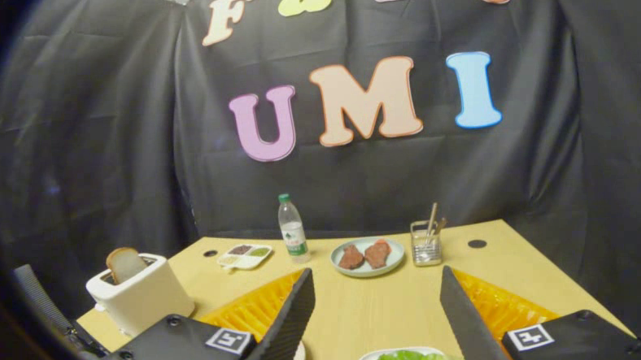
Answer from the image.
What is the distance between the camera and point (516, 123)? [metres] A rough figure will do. 0.73
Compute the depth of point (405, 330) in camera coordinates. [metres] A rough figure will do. 0.42
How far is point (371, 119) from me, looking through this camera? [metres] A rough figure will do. 0.93
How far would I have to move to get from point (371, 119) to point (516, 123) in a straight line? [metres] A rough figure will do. 0.54
